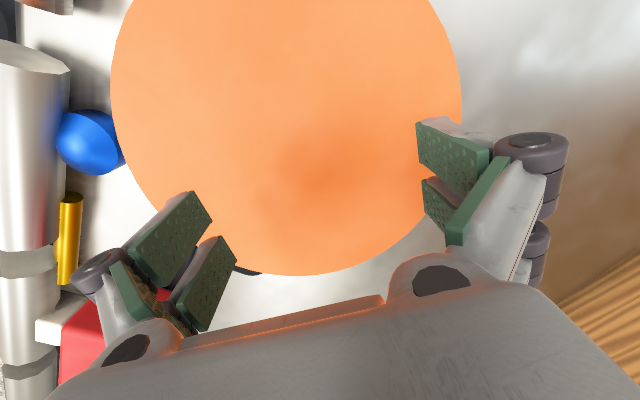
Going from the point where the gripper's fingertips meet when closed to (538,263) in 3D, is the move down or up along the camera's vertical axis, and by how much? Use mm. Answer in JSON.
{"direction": "down", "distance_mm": 20}

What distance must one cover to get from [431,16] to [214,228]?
0.679 feet

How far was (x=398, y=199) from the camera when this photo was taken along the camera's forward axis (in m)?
0.191

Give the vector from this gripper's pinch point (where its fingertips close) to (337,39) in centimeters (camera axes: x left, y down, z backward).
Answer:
(-1.3, -9.3, -1.0)

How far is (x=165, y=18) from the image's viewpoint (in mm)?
134

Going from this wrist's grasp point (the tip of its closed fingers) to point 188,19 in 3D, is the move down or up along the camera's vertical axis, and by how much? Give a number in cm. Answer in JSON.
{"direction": "up", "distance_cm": 10.0}

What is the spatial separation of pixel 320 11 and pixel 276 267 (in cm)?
19.3

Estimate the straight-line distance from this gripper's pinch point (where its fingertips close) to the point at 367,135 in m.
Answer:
0.068

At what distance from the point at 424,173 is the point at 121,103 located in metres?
0.210

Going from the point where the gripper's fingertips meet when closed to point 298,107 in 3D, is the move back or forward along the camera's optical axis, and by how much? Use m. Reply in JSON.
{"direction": "forward", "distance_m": 0.028}

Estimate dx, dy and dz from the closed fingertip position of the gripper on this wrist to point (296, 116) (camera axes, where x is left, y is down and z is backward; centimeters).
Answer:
(1.2, -5.5, -3.0)

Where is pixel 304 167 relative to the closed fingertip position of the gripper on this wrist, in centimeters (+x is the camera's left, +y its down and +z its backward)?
(0.8, -2.4, -4.7)

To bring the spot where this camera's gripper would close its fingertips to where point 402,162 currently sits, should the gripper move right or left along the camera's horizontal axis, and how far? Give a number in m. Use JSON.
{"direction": "right", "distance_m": 0.063}

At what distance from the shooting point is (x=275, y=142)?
0.167 m

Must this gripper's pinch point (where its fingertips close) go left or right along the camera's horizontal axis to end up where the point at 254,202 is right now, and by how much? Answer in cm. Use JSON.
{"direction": "left", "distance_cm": 4.8}

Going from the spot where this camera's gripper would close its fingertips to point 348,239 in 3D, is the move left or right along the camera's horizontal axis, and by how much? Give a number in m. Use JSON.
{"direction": "right", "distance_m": 0.028}

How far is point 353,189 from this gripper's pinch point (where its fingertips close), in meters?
0.064

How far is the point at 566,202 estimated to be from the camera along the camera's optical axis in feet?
1.119

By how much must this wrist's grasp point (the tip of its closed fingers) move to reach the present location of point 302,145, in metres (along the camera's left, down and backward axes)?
(0.009, -0.038, -0.040)

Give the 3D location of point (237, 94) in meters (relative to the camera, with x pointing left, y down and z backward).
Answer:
(0.052, -0.067, -0.153)
